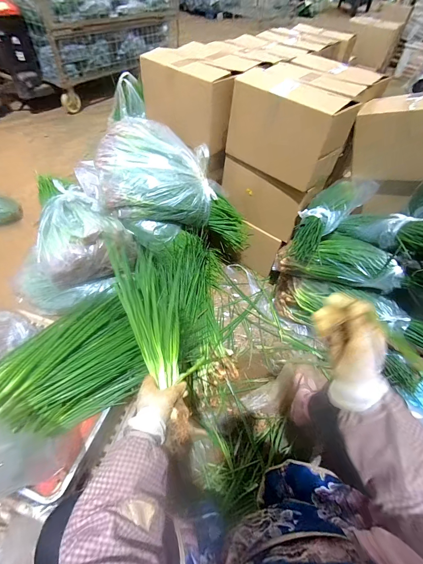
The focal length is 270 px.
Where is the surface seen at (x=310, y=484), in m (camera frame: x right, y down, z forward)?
(0.182, 0.371, 0.491)

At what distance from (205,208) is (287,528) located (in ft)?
2.764

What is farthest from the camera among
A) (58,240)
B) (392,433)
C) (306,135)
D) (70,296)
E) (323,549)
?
(70,296)

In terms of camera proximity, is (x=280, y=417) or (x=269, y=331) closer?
(x=280, y=417)

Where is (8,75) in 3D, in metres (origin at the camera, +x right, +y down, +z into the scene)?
(-1.345, -1.366, 1.772)

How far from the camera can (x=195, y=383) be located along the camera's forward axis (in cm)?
84.3

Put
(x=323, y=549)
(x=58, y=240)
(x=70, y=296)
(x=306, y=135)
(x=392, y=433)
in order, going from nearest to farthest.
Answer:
1. (x=392, y=433)
2. (x=323, y=549)
3. (x=306, y=135)
4. (x=58, y=240)
5. (x=70, y=296)

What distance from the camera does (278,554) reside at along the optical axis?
14.58 inches

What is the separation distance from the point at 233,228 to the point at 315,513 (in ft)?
2.713

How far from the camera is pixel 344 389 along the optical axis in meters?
0.361

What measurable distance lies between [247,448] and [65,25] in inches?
99.99

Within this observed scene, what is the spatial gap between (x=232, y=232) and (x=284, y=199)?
0.218 meters

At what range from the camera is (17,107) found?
1.946 meters

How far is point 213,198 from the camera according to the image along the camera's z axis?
0.943 meters

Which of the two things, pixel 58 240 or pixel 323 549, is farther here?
pixel 58 240

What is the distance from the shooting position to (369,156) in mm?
1013

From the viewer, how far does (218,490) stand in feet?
2.380

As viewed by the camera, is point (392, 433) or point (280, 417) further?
point (280, 417)

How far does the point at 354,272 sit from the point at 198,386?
61.3cm

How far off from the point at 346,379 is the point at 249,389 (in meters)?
0.550

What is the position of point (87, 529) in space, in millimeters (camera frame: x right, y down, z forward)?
(-139, 277, 300)

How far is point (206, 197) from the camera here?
930mm

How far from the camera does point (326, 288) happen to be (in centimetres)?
94.1
